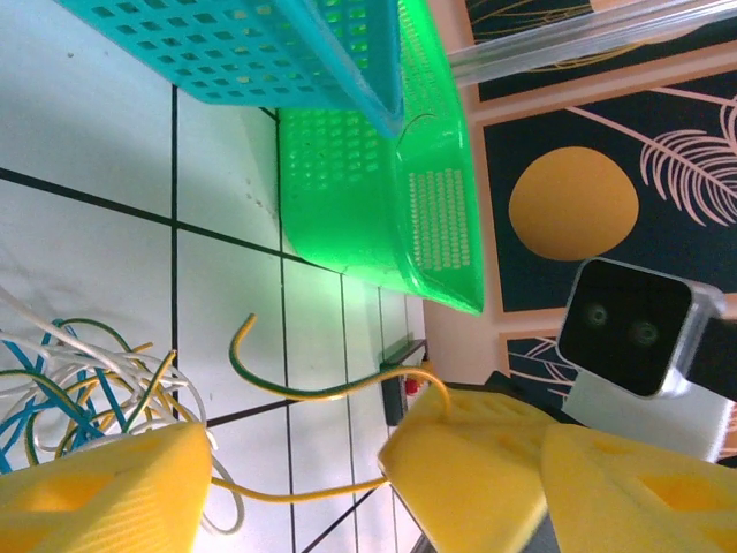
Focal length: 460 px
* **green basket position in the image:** [347, 196]
